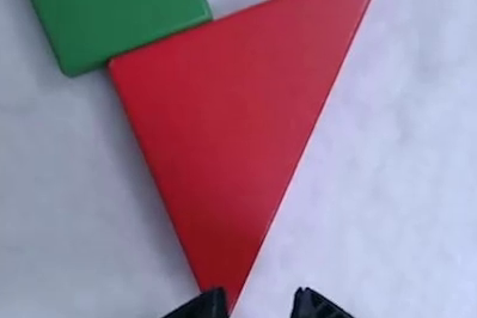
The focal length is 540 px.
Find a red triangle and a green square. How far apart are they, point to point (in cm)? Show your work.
Red triangle: at (225, 97), depth ≈ 11.9 cm
Green square: at (105, 1), depth ≈ 11.4 cm
Difference in the image plane ≈ 3.1 cm
Depth difference = 11.9 − 11.4 = 0.5 cm
Distance = √(difference in the image plane² + depth difference²) = √(3.1² + 0.5²) = 3.1 cm
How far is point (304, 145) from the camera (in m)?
0.123
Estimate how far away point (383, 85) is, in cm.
13.2
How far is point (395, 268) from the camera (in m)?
0.139
